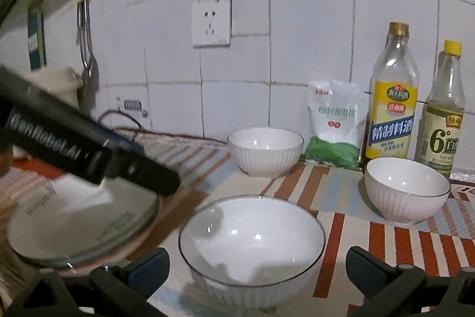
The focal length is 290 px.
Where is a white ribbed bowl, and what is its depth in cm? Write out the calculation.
Pixel: (264, 152)
Edges: (229, 150), (300, 154)
Size in pixels = √((300 - 229)² + (154 - 150)²) = 71 px
True size ≈ 10.6 cm
Distance from the camera = focal length · true size / size in pixels = 290 · 10.6 / 71 = 43.3 cm
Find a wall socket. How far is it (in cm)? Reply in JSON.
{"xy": [211, 17], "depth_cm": 49.6}
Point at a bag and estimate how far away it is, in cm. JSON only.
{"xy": [337, 105], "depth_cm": 47.8}
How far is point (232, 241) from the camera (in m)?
0.268
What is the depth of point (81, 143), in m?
0.114
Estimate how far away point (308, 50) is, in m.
0.471
